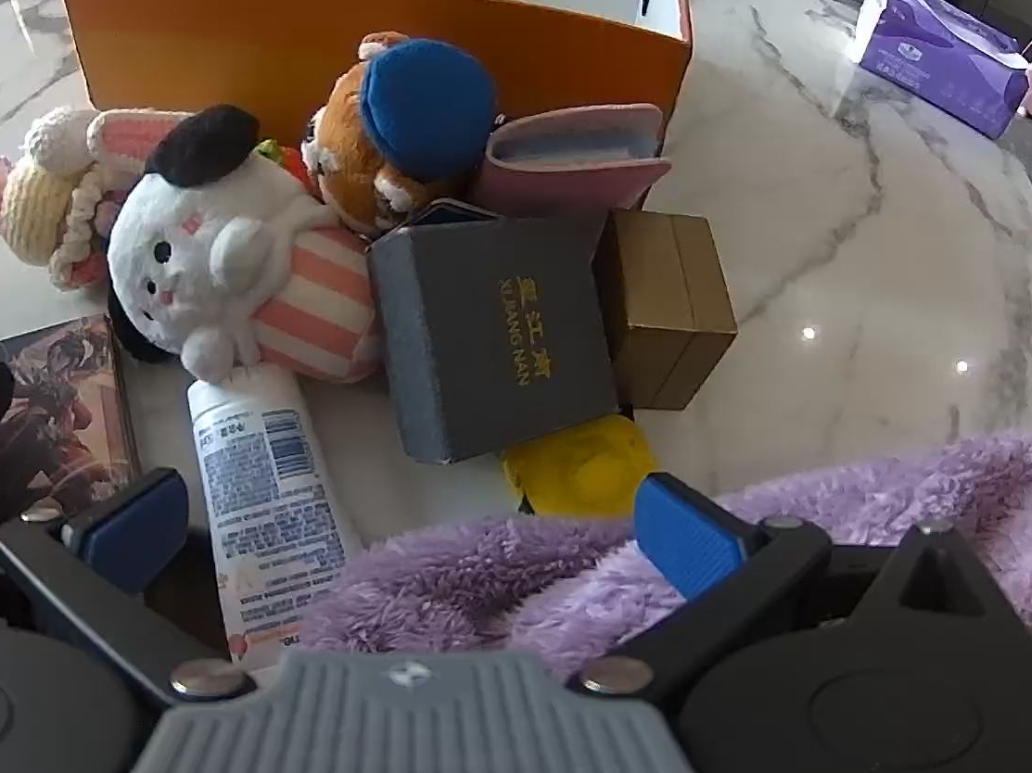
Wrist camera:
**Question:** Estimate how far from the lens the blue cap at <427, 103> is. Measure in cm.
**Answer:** 20.3

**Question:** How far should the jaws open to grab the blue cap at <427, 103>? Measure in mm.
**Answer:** 42

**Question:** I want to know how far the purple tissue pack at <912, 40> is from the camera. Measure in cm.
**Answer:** 41.4

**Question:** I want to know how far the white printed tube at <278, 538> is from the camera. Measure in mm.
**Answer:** 212

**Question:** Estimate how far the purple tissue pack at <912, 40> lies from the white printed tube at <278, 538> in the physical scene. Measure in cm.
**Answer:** 56.0

